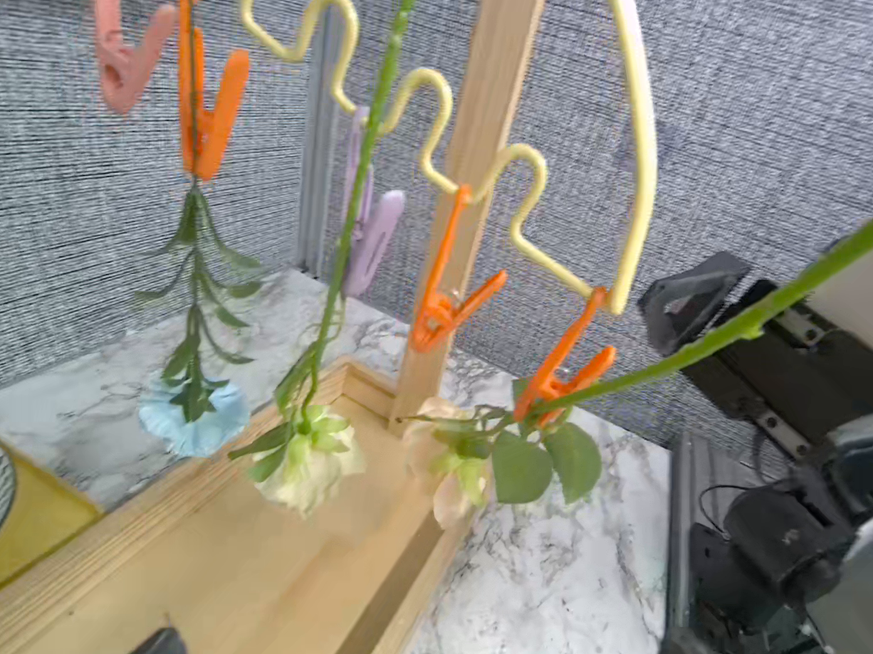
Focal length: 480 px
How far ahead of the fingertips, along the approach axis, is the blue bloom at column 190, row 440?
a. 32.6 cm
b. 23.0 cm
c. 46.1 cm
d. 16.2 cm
b. 23.0 cm
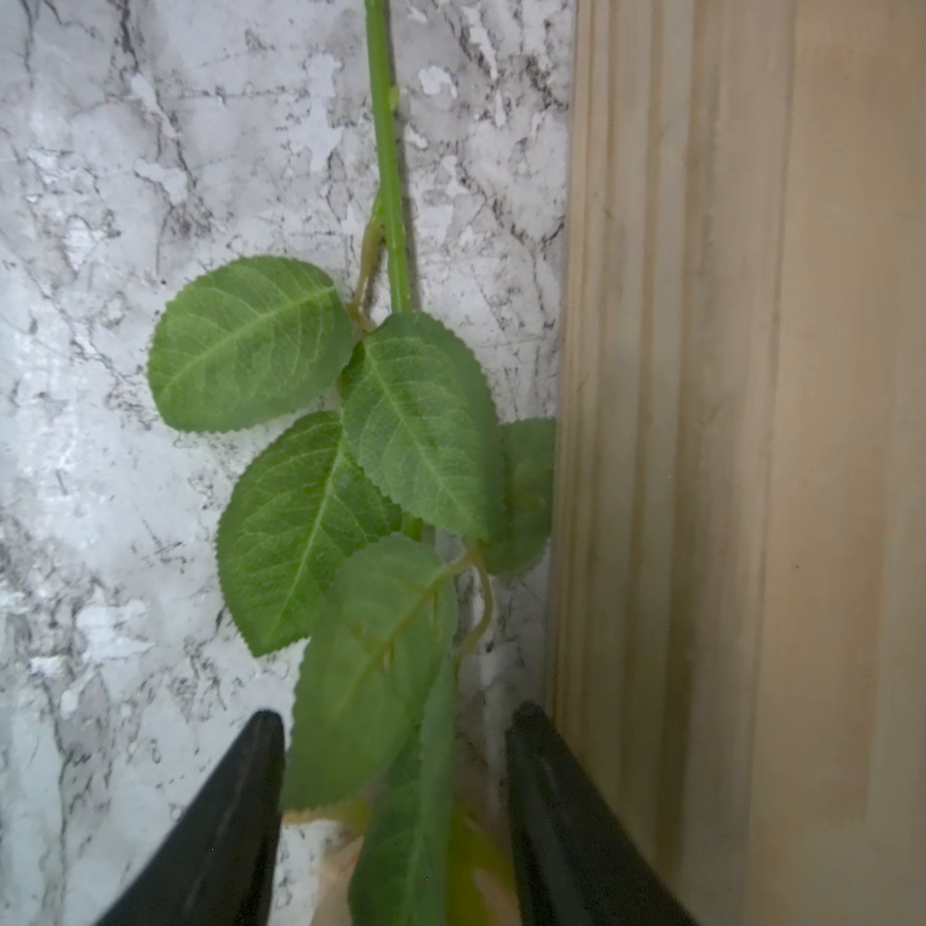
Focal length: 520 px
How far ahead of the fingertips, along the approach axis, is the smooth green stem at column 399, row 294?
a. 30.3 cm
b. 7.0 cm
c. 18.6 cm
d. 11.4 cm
b. 7.0 cm
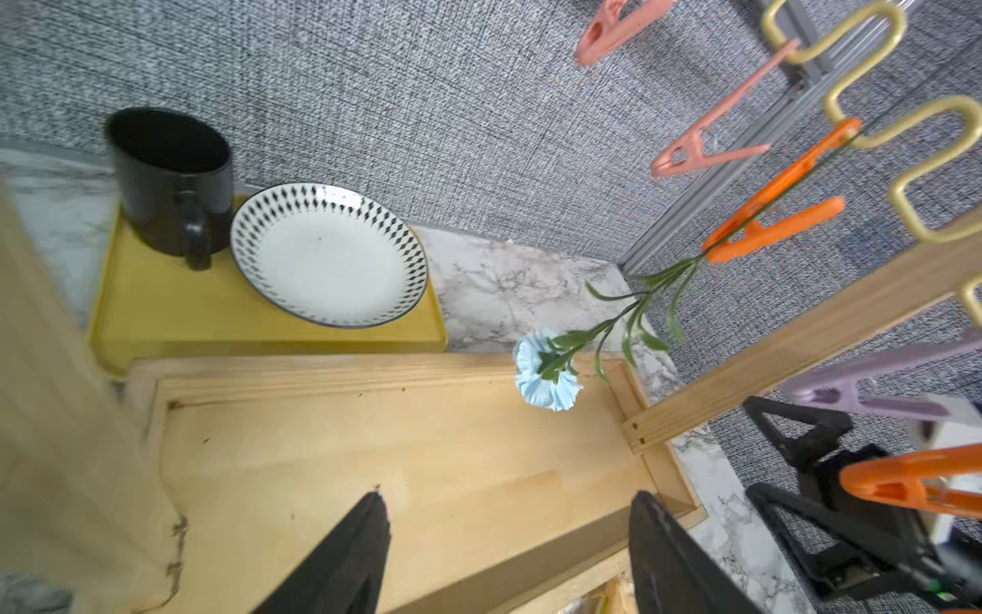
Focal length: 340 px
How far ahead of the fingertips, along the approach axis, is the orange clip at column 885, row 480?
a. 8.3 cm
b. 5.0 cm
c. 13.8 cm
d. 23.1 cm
a. 8.3 cm
